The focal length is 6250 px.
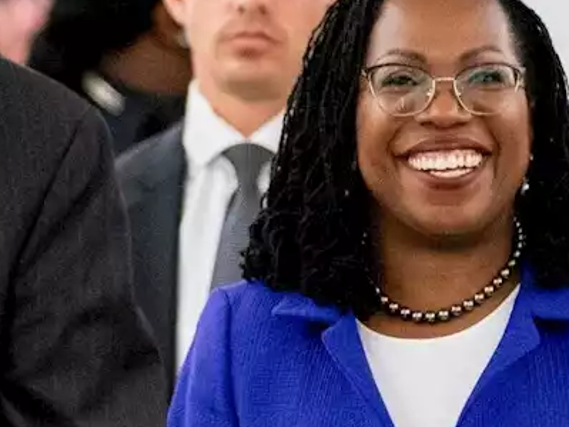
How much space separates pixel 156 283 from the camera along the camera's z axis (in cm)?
1050

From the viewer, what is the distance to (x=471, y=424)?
27.4 feet

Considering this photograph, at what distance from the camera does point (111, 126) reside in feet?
41.7

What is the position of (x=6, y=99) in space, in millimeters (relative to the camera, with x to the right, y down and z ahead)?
(-343, -141, 7726)

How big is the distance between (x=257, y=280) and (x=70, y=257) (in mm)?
1469

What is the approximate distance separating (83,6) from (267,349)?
412cm

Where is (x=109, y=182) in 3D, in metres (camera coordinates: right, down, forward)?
(-0.22, -0.04, 7.71)

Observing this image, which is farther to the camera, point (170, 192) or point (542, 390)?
point (170, 192)

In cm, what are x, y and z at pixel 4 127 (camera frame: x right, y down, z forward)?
(-34, -10, 766)

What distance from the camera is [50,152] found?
7.61 m

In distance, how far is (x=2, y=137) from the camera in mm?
7624

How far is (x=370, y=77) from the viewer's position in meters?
8.88

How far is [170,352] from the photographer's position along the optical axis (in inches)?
409

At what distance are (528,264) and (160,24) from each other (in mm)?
4173

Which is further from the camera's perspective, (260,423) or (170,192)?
(170,192)

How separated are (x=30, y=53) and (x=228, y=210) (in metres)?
2.23

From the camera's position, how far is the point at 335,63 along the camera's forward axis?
9.08 metres

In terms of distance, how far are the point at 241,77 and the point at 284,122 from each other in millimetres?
1648

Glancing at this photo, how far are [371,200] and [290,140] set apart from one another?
0.24m

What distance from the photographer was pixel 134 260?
1054cm
